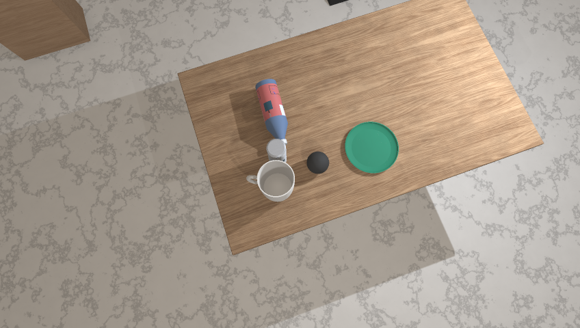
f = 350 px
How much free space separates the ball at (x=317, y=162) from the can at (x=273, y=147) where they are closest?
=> Around 6.1 cm
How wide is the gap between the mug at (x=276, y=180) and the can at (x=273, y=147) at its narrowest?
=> Around 0.8 cm
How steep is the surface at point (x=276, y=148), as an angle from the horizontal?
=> Around 0°
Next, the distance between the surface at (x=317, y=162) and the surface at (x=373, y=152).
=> Around 19.2 cm
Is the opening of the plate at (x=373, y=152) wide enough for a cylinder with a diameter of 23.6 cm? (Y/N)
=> N
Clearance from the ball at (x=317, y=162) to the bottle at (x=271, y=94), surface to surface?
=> Around 7.4 cm
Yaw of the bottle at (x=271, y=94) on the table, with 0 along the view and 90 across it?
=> Around 15°
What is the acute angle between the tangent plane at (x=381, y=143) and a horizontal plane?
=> Around 0°
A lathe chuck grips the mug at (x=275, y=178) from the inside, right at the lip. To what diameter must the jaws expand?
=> Around 9.5 cm
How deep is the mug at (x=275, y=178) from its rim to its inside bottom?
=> Around 13.1 cm
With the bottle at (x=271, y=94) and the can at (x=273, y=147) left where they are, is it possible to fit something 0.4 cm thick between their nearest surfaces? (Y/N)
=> Y
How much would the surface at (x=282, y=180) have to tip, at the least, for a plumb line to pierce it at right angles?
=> Around 0°
